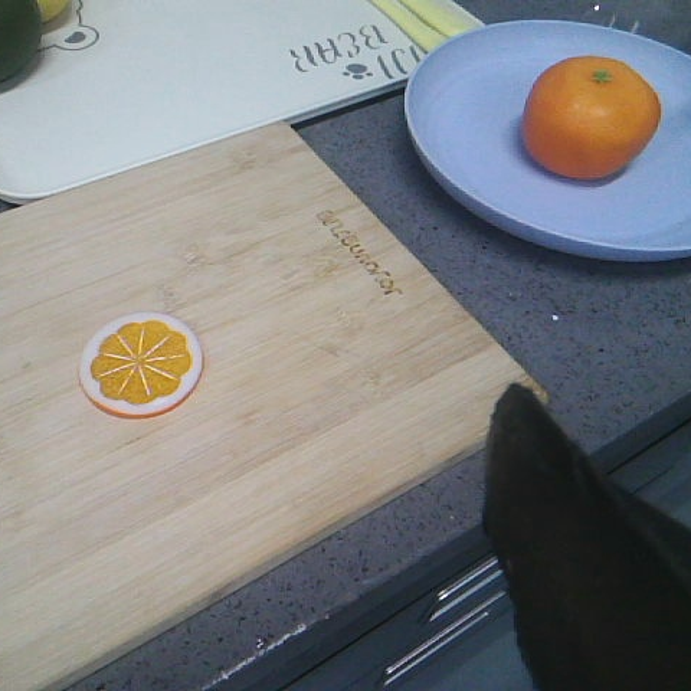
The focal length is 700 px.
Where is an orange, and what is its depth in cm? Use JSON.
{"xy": [590, 118], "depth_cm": 40.2}
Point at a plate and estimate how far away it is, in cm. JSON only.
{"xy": [651, 212], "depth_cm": 41.2}
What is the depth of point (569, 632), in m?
0.081
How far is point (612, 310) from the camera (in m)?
0.369
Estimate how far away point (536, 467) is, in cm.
9.0
